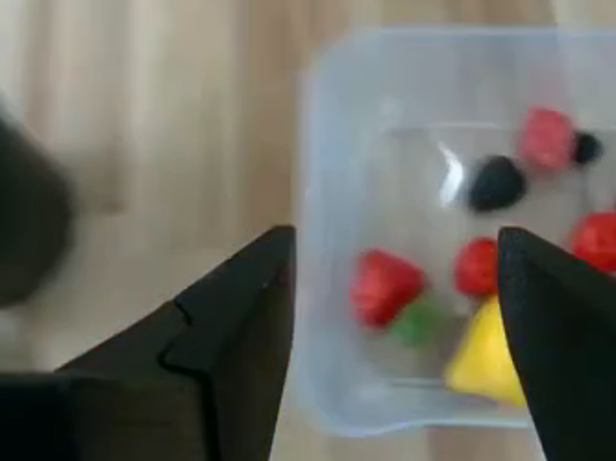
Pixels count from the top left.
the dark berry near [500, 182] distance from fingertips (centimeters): 15.3
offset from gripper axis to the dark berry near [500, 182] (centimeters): 5.1 right; 4.2 down
